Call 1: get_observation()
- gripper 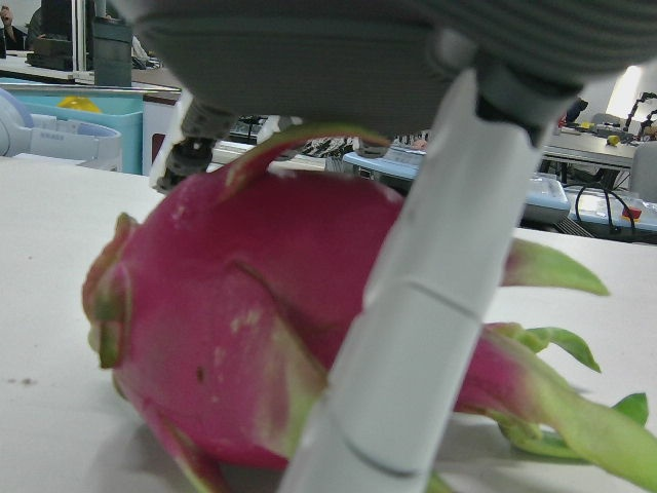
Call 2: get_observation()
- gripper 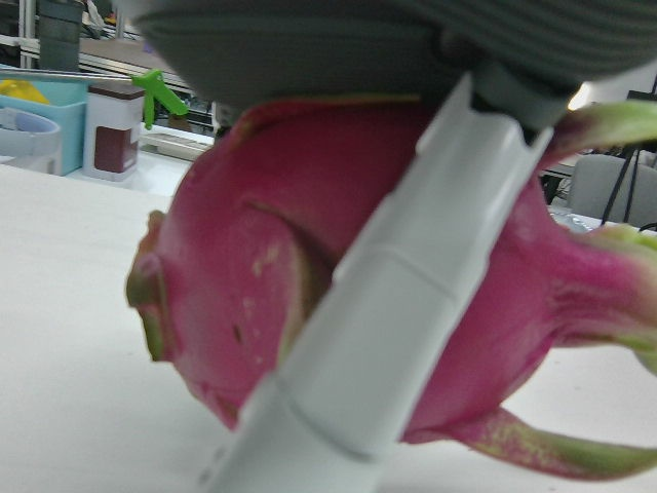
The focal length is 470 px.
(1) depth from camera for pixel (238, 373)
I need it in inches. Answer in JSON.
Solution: {"answer_in": 4.3}
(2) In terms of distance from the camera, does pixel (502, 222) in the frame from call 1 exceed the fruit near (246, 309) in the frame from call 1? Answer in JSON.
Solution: {"answer": false}
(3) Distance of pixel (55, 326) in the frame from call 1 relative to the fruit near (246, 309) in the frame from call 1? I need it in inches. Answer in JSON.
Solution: {"answer_in": 6.1}
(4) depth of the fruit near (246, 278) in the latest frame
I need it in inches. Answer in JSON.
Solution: {"answer_in": 3.9}
